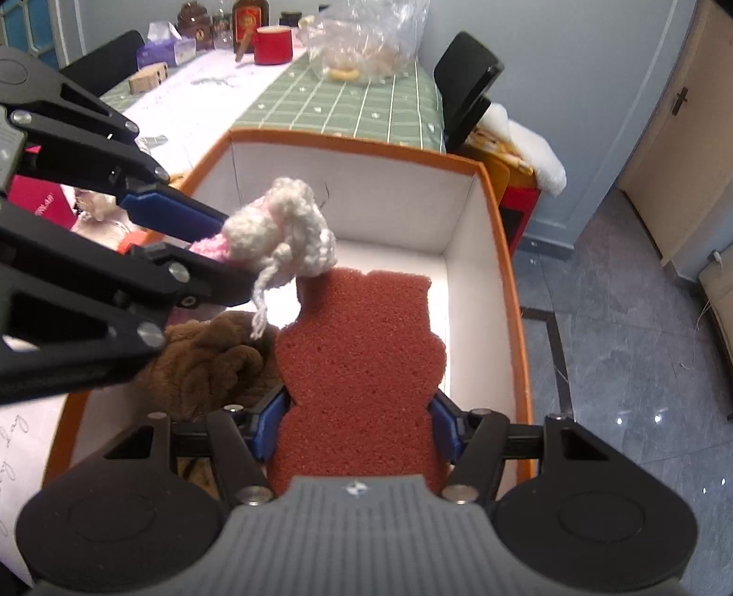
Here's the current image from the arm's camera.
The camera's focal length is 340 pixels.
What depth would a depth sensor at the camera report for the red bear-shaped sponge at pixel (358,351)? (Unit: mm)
I'd estimate 134 millimetres.
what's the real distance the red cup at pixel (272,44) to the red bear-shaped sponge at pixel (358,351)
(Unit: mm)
Best guess: 790 millimetres.
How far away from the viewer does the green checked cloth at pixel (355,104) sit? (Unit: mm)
Its depth is about 547 millimetres.
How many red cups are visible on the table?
There is one red cup.
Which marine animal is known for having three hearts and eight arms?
The octopus
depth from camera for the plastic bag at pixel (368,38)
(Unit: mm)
It's about 538 millimetres away.
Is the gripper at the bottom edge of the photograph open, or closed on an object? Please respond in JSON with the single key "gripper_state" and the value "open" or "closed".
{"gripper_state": "closed"}
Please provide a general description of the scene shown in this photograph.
The photograph shows an indoor room with a table covered by a green checked cloth, on which various household items are placed. In the foreground, robotic equipment is positioned over a white box with an orange rim that contains a soft brown item. A grey tiled floor and a door are visible on the right.
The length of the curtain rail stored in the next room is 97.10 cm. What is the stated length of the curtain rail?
97.10 cm
